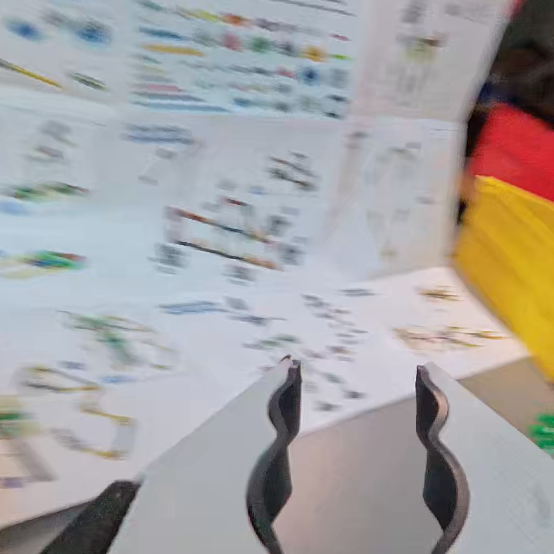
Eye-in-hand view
Prompt: From where this photo was taken, how far away is the spot at (462, 318), in mm?
Response: 573

Prompt: From where this photo was taken, how far away is the spot at (372, 214), in mm?
Response: 553

Prompt: From where this photo was taken, how far away is the spot at (220, 208), in mm?
Response: 464

Prompt: From where this photo was taken, how far away is the spot at (415, 21), in mm?
Response: 499

Prompt: From where this photo was taken, how far away is the spot at (285, 189), in mm?
Response: 486

Prompt: Estimate, in the real 3D scene, the distance from the spot at (415, 21) to the spot at (372, 214). In mm, please.
Response: 149

